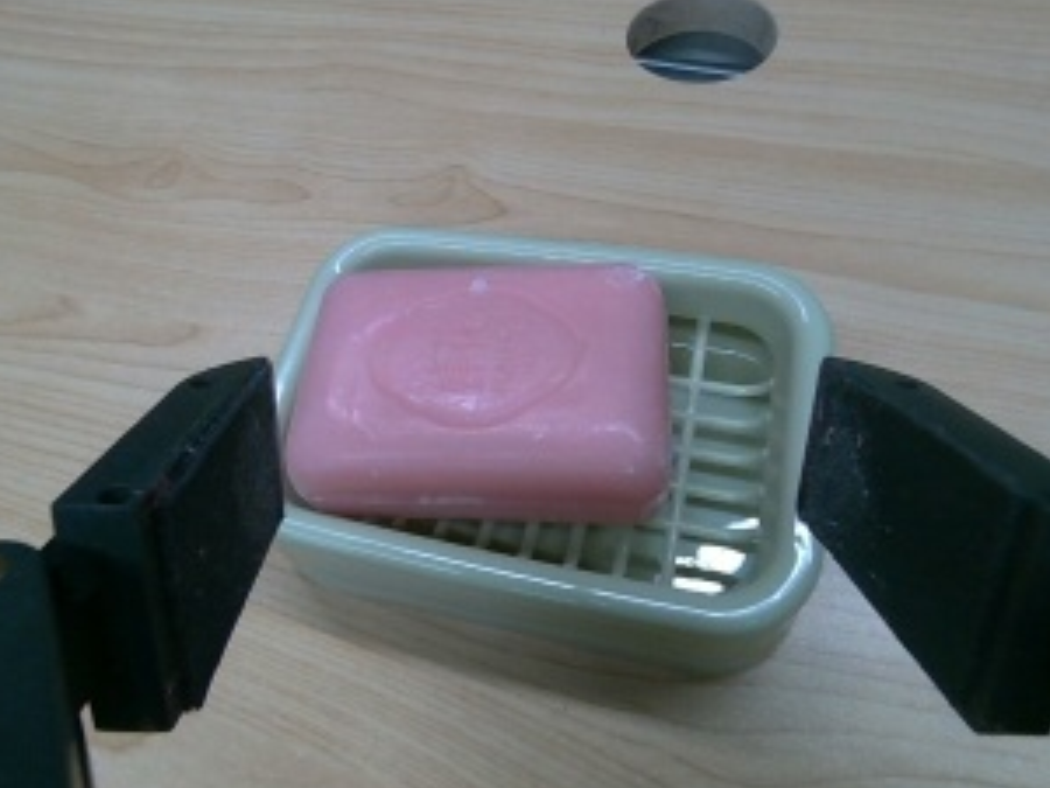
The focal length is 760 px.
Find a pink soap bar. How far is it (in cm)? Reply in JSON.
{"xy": [484, 386], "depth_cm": 15.2}
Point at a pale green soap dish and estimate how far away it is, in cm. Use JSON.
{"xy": [768, 330], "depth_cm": 17.1}
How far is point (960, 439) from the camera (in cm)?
7.8
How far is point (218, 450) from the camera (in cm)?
8.3
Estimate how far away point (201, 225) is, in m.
0.251
